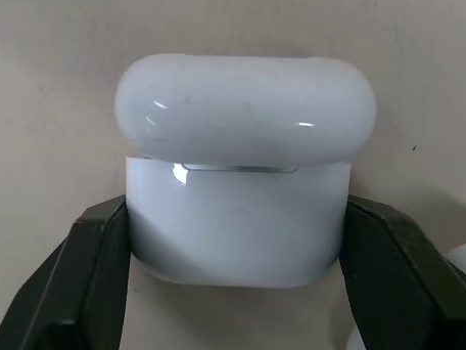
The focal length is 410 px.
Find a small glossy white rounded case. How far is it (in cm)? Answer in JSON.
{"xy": [237, 197], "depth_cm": 8.1}
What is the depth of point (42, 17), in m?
0.096
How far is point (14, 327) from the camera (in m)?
0.062
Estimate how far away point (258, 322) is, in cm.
9.3
